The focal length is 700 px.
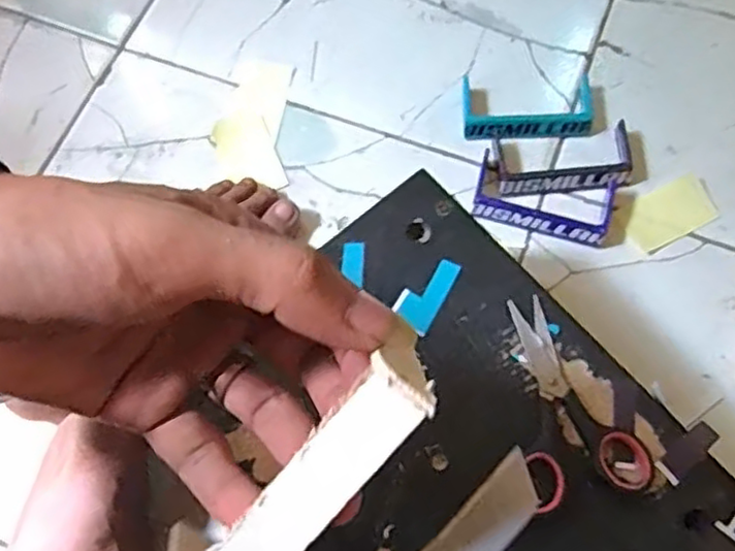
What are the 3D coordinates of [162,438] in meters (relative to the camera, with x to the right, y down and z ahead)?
(-0.066, 0.052, 0.228)

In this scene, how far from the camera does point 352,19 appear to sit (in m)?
0.640

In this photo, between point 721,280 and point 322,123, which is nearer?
point 721,280

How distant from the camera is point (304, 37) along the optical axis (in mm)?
635

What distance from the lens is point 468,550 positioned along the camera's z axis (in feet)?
0.760

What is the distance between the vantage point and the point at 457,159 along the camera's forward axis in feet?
1.917

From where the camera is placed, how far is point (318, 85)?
618mm

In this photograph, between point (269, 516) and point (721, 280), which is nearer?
point (269, 516)

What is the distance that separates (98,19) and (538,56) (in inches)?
16.20

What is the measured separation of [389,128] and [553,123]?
0.449ft

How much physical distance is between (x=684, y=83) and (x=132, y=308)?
21.98 inches

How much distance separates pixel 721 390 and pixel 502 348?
0.217 m

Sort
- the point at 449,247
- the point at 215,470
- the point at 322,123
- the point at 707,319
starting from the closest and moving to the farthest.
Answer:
the point at 215,470, the point at 449,247, the point at 707,319, the point at 322,123

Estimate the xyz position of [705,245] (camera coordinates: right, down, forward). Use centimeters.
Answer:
(26.4, -2.4, 54.4)

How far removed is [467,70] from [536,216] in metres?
0.155

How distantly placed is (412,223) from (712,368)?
0.861 feet

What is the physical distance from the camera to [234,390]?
237 millimetres

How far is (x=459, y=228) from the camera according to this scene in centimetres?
41.7

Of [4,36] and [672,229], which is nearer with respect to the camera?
[672,229]

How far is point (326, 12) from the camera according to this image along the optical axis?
2.119 ft

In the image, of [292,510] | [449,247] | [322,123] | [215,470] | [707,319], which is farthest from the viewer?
[322,123]

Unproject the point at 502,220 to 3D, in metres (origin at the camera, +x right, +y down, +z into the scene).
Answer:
(0.106, -0.044, 0.552)

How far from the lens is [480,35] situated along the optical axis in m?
0.630
